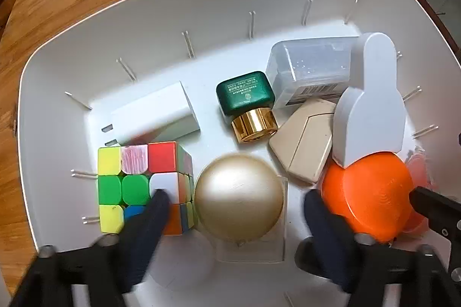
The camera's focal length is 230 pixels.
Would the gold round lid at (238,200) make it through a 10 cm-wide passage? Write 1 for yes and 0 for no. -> 1
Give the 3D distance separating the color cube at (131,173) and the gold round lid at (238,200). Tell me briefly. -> Roughly 6.4 cm.
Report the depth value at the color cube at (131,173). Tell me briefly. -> Maybe 12.4 cm.
